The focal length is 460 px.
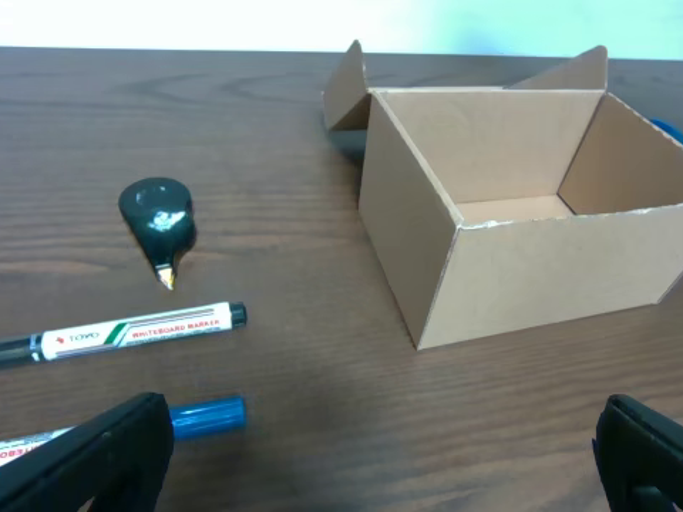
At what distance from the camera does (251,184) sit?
0.377 metres

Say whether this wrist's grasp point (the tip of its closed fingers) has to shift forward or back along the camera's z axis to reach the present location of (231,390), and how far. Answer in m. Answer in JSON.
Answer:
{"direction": "forward", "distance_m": 0.153}

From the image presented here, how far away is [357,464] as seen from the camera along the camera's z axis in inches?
8.82

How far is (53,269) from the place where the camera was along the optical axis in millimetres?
298

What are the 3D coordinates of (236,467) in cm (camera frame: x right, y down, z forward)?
(-4.8, 9.9, 22.0)

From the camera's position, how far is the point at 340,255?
1.069ft

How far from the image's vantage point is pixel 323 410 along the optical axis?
0.797ft

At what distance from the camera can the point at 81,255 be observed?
30.8cm

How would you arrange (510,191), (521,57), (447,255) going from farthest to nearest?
(521,57), (510,191), (447,255)

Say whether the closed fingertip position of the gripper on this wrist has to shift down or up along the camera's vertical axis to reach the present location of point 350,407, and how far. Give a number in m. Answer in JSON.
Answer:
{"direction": "down", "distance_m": 0.046}

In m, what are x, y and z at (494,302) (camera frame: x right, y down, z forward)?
(0.088, 0.026, 0.258)

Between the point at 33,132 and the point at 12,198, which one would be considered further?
the point at 33,132

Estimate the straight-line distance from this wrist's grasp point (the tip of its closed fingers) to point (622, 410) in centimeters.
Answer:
4.8

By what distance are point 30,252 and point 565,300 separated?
1.114 feet

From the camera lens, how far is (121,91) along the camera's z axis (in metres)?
0.465

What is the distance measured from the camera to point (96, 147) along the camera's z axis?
395 mm

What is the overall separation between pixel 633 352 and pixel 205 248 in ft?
0.956

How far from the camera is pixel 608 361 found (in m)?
0.276

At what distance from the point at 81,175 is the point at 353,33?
378mm

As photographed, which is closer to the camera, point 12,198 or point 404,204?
point 404,204

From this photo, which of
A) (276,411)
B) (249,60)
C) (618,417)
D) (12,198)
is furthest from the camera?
(249,60)

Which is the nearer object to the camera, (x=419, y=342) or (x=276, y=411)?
(x=276, y=411)

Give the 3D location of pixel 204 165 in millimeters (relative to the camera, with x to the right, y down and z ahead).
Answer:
(-111, -74, 389)

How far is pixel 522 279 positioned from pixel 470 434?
3.46 inches

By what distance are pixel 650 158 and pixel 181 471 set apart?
344 mm

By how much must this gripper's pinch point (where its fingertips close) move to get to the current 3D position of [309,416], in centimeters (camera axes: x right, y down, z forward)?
(-2.3, 4.9, 14.6)

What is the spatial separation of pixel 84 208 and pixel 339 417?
0.774 feet
